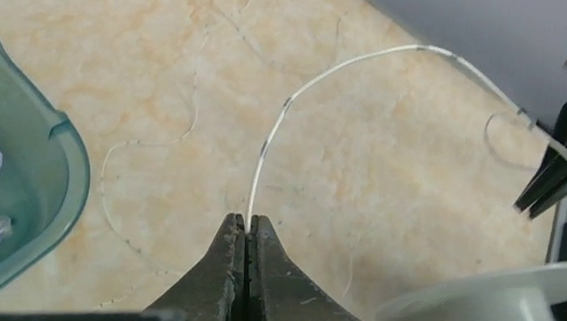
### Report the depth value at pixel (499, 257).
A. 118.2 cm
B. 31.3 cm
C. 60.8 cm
C

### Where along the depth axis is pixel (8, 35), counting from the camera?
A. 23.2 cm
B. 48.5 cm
B

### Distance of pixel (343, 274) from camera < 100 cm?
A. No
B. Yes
B

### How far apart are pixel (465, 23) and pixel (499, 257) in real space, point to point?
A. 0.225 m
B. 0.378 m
B

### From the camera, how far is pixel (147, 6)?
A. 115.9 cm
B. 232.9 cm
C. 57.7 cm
C

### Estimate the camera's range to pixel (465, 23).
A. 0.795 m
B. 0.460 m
A

